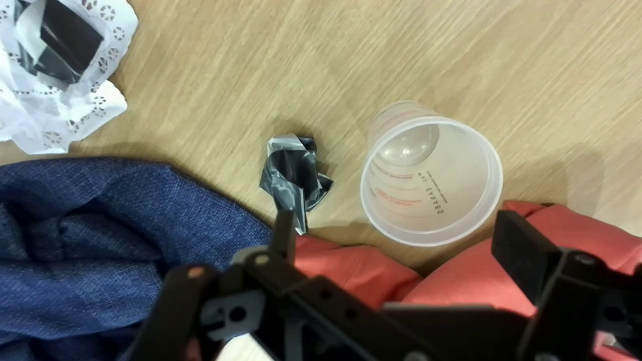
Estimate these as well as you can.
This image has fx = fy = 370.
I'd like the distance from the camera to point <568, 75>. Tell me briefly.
Approximately 32.0 centimetres.

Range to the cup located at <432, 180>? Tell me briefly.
32.7 centimetres, roughly.

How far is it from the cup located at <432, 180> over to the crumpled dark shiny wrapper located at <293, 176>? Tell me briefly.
Around 12.5 centimetres.

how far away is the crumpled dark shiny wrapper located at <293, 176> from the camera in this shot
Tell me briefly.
Roughly 33.9 centimetres.

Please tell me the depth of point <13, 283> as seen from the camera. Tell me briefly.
Roughly 31.5 centimetres.

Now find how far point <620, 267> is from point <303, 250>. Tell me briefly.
Estimated: 27.8 centimetres.

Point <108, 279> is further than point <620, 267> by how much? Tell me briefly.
About 5.1 centimetres further away.

